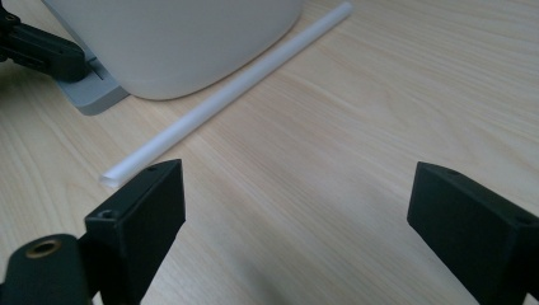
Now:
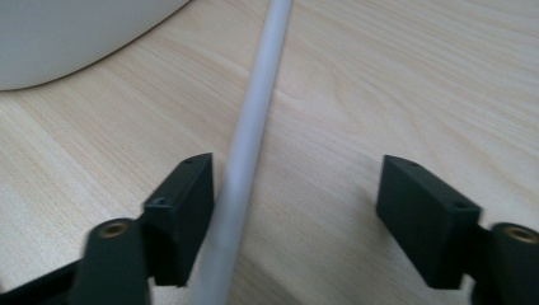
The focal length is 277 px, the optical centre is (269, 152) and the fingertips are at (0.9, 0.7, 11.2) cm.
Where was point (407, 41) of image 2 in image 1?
[446, 66]
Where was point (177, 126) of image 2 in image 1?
[273, 123]
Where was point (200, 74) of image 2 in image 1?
[287, 90]
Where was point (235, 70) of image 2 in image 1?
[313, 87]
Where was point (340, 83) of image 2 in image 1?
[392, 97]
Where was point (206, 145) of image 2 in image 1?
[294, 135]
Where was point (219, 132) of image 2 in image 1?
[302, 128]
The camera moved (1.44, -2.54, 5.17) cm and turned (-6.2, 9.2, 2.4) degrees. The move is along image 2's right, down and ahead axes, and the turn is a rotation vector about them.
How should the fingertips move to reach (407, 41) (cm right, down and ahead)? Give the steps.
Same point in image 1: (446, 66)
Lens distortion: small, but there's too little parallax to triangulate reliably
Depth by eye ≈ 14.8 cm
Right of the camera = (x − centre x) × depth ÷ focal length = (407 − 269) × 14.8 ÷ 277 = 7.4 cm
Down from the camera = (y − centre y) × depth ÷ focal length = (41 − 152) × 14.8 ÷ 277 = -5.9 cm
From the fingertips = (right, down, depth) − fingertips = (7.4, -5.9, 14.8) − (0.9, 0.7, 11.2) = (6.5, -6.6, 3.6) cm
Between the fingers? no
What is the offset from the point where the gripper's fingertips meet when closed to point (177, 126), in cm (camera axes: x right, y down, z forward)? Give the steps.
Same point in image 1: (273, 123)
Lens distortion: small
Without the rotation = (273, 123) rotated by (6.2, -9.2, -2.4) degrees = (226, 92)
Parallax in x = 226 − 177 = 49 px
Pixels from centre = 226 − 269 = -43 px
Depth = (focal length × move right − pixels from centre × move ahead) ÷ parallax = (277 × 1.44 − (-43) × 5.17) ÷ 49 = (398.88 − (-222.31)) ÷ 49 = 621.19 ÷ 49 = 12.7 cm
Right of the camera = (x − centre x) × depth ÷ focal length = (177 − 269) × 12.7 ÷ 277 = -4.2 cm
Down from the camera = (y − centre y) × depth ÷ focal length = (126 − 152) × 12.7 ÷ 277 = -1.2 cm
From the fingertips = (right, down, depth) − fingertips = (-4.2, -1.2, 12.7) − (0.9, 0.7, 11.2) = (-5.1, -1.9, 1.5) cm
Between the fingers? no
